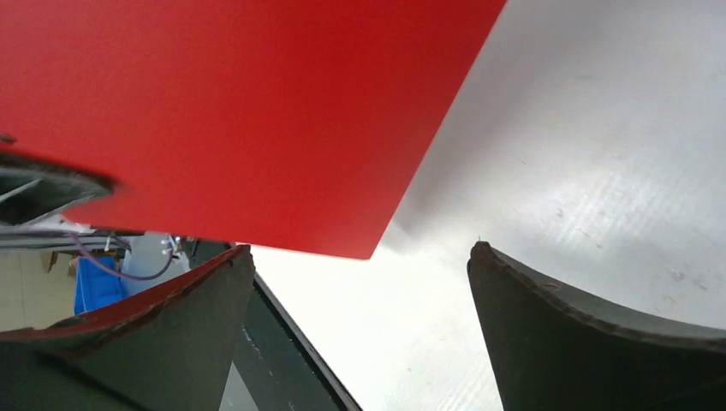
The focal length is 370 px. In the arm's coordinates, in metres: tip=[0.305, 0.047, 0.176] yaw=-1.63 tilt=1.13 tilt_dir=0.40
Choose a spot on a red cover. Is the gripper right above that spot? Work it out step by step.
Red cover: pixel (255, 109)
Spot straight below the gripper: (514, 238)
Error right in the picture ≈ -0.052 m
Error up in the picture ≈ 0.066 m
Picture right, in the arm's axes = (cos(yaw), sin(yaw)) = (cos(-1.63), sin(-1.63)) = (-0.059, -0.998)
Picture up, in the arm's axes = (-sin(yaw), cos(yaw)) = (0.998, -0.059)
Move = error right × picture right + error up × picture up = -0.052 × (-0.059, -0.998) + 0.066 × (0.998, -0.059) = (0.069, 0.048) m
Target = tip + move = (0.305, 0.047) + (0.069, 0.048) = (0.374, 0.095) m
Distance to move = √(0.069² + 0.048²) = 0.084 m
Lined up (within 0.02 m)? 0.084 ≥ 0.02, so no
